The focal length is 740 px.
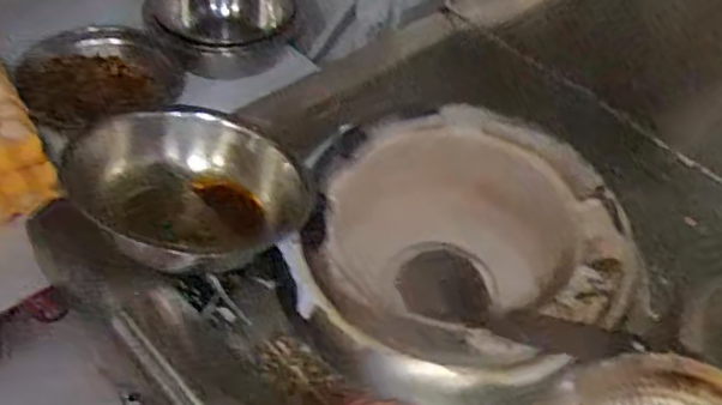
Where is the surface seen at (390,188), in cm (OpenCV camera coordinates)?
(3.9, -1.8, 98.3)

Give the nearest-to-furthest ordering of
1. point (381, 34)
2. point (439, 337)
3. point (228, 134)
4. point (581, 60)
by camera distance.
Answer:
point (439, 337), point (228, 134), point (581, 60), point (381, 34)

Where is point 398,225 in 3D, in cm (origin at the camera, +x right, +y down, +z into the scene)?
(5.2, 3.2, 102.8)

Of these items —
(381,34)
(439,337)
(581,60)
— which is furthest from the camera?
(381,34)

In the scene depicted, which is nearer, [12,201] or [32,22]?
[12,201]

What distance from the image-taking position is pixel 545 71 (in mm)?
1024

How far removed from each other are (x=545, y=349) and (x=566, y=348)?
0.02m

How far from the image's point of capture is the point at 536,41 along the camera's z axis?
1028 millimetres

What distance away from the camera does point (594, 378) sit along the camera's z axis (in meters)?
0.73

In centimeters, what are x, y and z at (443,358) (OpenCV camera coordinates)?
(8.4, 16.0, 76.2)

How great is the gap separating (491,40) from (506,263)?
313mm

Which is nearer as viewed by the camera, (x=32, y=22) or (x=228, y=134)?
(x=228, y=134)

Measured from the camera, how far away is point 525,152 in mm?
912

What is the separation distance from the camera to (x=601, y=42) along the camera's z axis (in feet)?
3.30

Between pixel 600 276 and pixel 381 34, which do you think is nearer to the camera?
pixel 600 276

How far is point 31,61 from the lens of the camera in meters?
1.19

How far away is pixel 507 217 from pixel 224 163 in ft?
1.24

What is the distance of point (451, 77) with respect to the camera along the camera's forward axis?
3.506 feet

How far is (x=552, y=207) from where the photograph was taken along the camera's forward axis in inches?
37.83

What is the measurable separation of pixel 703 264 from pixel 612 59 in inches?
12.10

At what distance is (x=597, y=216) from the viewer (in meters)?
0.88

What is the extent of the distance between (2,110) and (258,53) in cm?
38.1

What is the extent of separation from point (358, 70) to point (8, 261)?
0.55 meters
